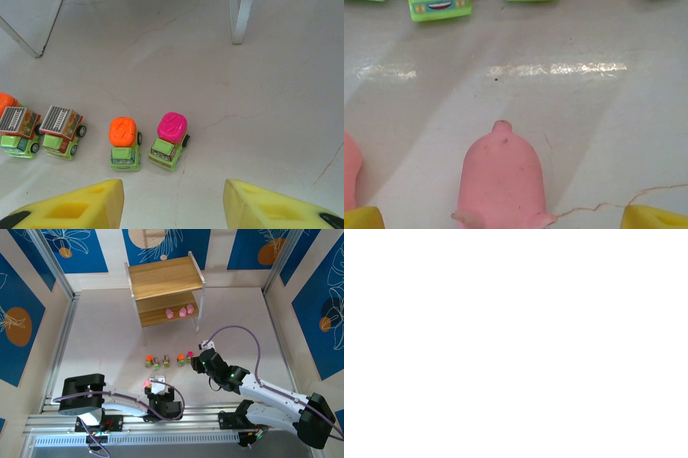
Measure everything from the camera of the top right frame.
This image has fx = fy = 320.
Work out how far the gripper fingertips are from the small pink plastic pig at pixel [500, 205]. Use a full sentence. The gap from the gripper tips to the small pink plastic pig at pixel [500, 205] is around 7 mm.
